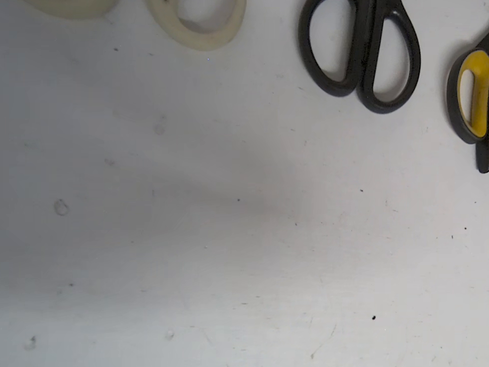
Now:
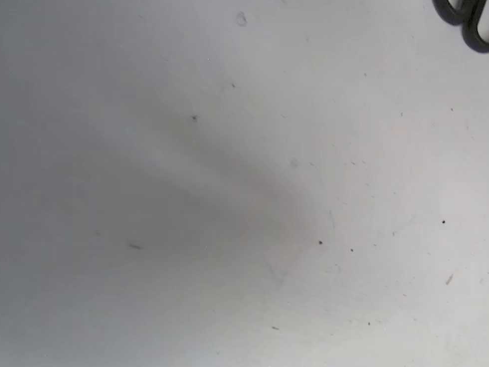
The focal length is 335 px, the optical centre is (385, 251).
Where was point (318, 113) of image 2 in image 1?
[187, 268]
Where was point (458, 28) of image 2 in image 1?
[353, 93]
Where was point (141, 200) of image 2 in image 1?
out of view
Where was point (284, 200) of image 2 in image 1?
out of view
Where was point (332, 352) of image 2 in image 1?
out of view
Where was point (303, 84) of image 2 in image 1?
[160, 244]
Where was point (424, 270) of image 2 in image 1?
out of view
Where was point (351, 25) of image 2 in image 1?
[207, 151]
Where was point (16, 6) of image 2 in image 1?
out of view
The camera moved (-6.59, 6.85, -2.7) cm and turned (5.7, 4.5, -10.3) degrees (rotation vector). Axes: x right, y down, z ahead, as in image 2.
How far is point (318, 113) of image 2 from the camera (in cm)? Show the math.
Match in image 1: (187, 268)
Lens distortion: small, but non-square pixels can throw off triangulation
Estimated depth: about 16.6 cm
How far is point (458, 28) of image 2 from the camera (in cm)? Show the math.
Match in image 1: (353, 93)
Lens distortion: small, but non-square pixels can throw off triangulation
Estimated depth: about 21.6 cm
